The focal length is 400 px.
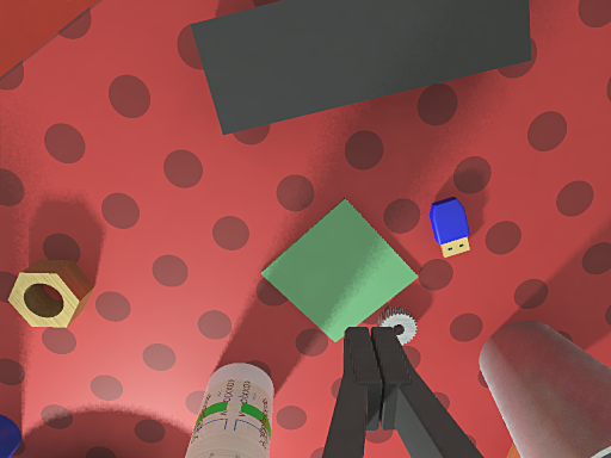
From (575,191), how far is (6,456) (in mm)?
369

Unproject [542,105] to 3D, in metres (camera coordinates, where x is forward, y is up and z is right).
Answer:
(0.198, 0.062, 0.118)

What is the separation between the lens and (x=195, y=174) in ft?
0.674

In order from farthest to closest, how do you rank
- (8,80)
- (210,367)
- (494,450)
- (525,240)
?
(494,450) → (210,367) → (525,240) → (8,80)

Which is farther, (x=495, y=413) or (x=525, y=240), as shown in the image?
(x=495, y=413)

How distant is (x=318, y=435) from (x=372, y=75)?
0.745 feet

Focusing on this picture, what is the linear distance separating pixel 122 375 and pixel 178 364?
0.036m

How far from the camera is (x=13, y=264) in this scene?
0.721 feet

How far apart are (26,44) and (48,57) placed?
2.880ft

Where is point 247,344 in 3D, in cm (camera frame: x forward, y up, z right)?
(24.0, -7.0, -3.5)

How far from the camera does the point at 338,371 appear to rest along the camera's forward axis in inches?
9.76

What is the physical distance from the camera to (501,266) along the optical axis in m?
0.226

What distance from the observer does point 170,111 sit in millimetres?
195

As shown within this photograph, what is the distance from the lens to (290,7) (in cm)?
15.0

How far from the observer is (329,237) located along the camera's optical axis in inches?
8.50

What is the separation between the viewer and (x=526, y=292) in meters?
0.232

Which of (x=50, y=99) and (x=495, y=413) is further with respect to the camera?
(x=495, y=413)
